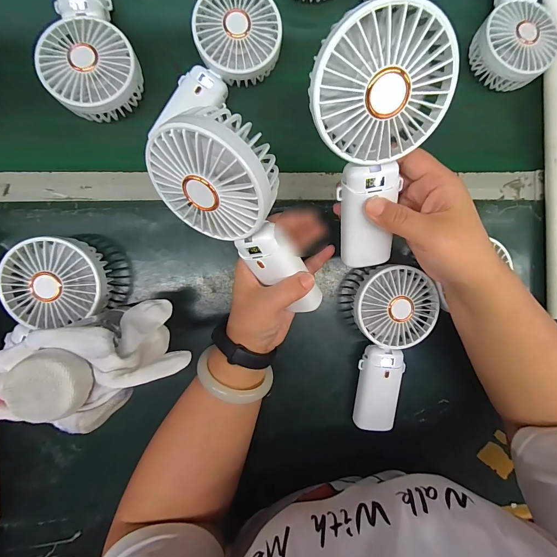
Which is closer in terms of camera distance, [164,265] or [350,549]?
[350,549]

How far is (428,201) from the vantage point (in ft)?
0.758

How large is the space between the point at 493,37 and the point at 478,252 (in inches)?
11.09

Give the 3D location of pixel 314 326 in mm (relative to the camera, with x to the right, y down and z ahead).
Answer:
(42, 56, 357)

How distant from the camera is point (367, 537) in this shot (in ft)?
0.710

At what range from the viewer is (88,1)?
1.005ft

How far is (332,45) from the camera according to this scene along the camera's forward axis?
17.1cm

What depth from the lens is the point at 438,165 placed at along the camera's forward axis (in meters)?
0.224

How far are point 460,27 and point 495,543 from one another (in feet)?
1.674

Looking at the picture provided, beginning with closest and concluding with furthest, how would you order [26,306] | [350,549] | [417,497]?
[350,549] < [417,497] < [26,306]

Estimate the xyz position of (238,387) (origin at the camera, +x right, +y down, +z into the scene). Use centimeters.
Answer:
(-3.6, 10.1, 29.0)

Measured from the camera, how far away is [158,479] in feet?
0.937

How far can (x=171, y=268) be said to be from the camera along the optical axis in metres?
0.339

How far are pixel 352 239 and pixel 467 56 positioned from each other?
304 millimetres

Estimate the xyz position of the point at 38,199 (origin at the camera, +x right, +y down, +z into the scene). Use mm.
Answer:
(-245, -81, 323)

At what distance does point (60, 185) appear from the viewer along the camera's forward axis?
0.333 m

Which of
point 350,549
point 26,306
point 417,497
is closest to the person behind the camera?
point 350,549

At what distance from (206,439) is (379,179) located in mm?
268

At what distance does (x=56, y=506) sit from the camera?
13.23 inches

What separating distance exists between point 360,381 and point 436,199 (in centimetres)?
21.5

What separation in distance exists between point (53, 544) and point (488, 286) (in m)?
0.497

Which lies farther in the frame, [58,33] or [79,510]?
[79,510]

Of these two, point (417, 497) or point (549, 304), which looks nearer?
point (417, 497)
